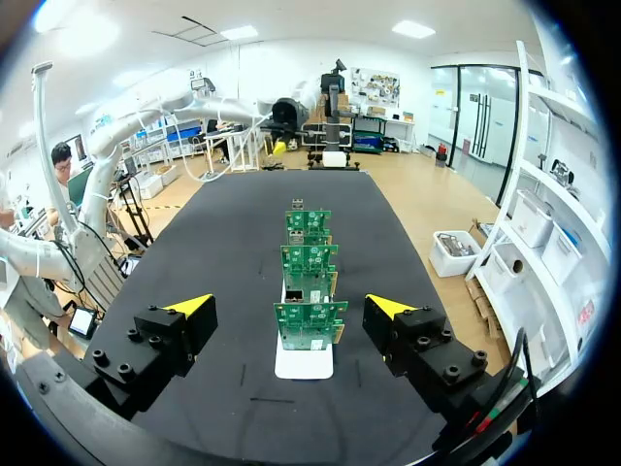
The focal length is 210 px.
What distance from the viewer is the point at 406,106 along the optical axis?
3.452m

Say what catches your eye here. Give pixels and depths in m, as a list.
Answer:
- cards [309,323]: 0.188 m

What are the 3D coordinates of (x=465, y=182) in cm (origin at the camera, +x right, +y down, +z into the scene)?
(290.5, -79.7, 264.9)

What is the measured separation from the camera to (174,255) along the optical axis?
1.433 feet

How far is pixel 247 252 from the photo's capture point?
44.2 cm

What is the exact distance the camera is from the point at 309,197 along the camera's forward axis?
63.3 centimetres

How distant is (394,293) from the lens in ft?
1.076

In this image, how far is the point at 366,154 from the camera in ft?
11.825

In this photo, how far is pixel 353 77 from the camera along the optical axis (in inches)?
126.53

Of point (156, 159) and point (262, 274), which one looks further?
point (156, 159)

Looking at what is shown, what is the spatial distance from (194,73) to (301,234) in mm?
4993

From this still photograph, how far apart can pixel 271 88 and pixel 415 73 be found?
3.169m

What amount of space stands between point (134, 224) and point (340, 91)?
106.86 inches

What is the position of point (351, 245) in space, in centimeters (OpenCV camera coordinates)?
(11.7, 3.9, 44.6)

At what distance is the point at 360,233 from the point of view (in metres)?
0.478

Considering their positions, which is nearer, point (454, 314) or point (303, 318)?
point (303, 318)

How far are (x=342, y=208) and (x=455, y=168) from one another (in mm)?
4233

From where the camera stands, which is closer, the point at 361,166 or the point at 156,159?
the point at 361,166
